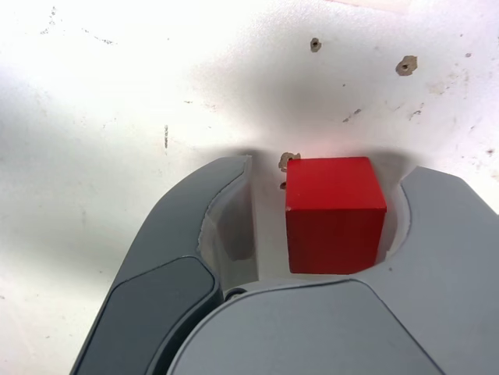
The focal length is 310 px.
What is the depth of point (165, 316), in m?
0.063
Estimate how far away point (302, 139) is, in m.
0.147
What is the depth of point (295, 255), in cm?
13.2
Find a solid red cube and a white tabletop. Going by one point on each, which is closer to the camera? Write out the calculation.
Solid red cube: at (336, 215), depth ~ 11.8 cm
White tabletop: at (93, 196), depth ~ 18.3 cm
Compare the depths: 11.8 < 18.3
Closer: solid red cube
